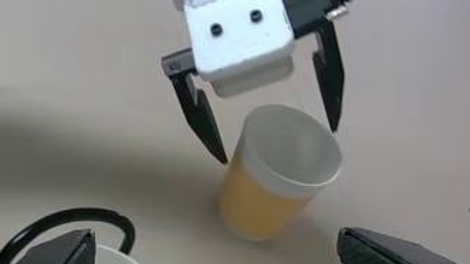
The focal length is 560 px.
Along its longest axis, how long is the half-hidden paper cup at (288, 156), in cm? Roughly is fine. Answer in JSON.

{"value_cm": 10}

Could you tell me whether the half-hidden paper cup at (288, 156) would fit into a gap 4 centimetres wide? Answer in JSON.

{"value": false}

